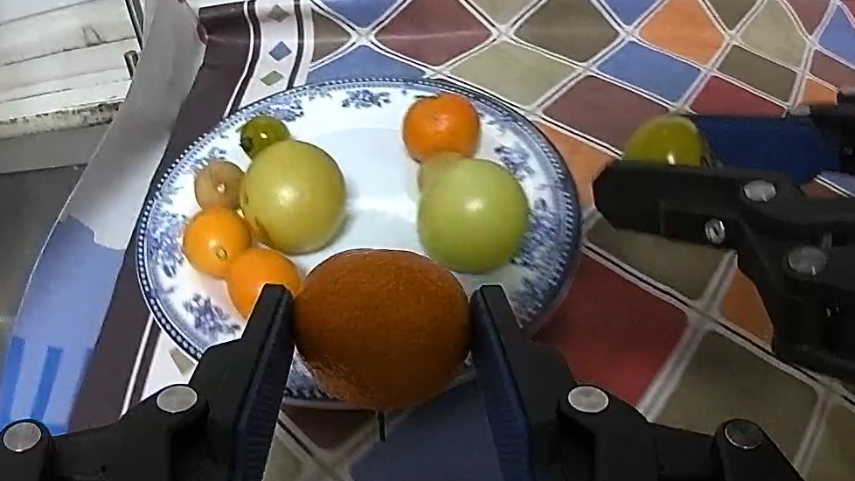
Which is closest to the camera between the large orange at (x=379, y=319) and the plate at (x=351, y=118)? the large orange
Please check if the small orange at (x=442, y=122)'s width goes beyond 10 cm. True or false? false
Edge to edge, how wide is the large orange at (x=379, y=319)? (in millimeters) roughly 36 mm
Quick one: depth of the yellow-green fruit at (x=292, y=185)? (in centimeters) roughly 21.9 cm
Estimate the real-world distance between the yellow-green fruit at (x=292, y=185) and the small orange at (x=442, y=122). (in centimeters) roughly 8.6 cm
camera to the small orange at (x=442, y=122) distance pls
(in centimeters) roughly 26.4 cm
